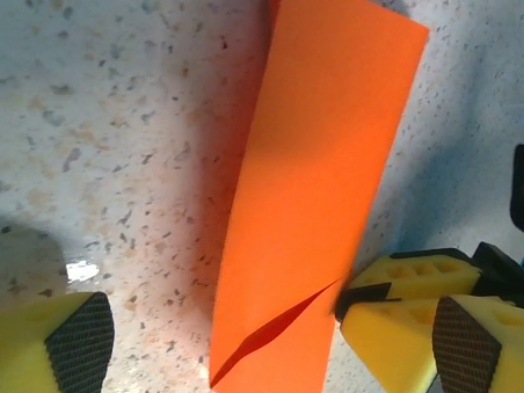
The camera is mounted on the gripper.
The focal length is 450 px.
With depth held fixed, what translation aligns the gripper with the orange sheet near (343,57)? A rough figure will do. -> Right: 20 mm and up: 39 mm.
What's the approach-axis offset to the orange sheet near (343,57) from the fingertips? A rough figure will do. -> 57 mm.
